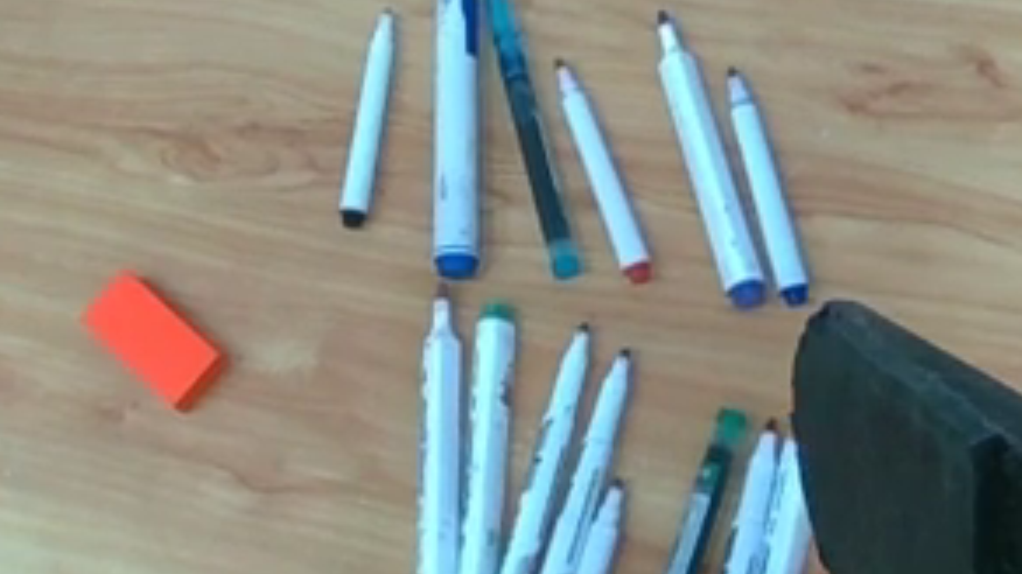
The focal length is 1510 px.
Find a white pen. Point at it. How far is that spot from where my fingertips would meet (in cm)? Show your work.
Where the fingertips would meet: pixel (341, 317), depth: about 14.9 cm
White pen: pixel (698, 141), depth: about 51.3 cm
Ahead = object depth - fingertip depth = 51.3 - 14.9 = 36.4 cm
Right of the fingertips: about 10.7 cm
Down from the fingertips: about -1.6 cm
Straight-line distance = sqrt(ahead^2 + right^2 + down^2) = sqrt(36.4^2 + 10.7^2 + (-1.6)^2) = 38.0 cm
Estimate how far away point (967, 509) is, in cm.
10.2
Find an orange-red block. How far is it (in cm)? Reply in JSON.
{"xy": [162, 351], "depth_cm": 52.0}
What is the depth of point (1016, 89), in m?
0.505
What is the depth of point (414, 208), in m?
0.535
